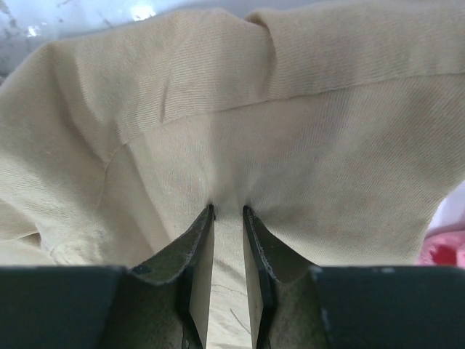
Q1. Compared with the jaws, is the cloth at pixel [317, 115] on the left or the right?
(1) right (2) left
A1. 1

Q2. How far back from the lens is the cloth at pixel [317, 115]?
(1) 2.4 cm (2) 5.0 cm (3) 10.5 cm
A2. 3

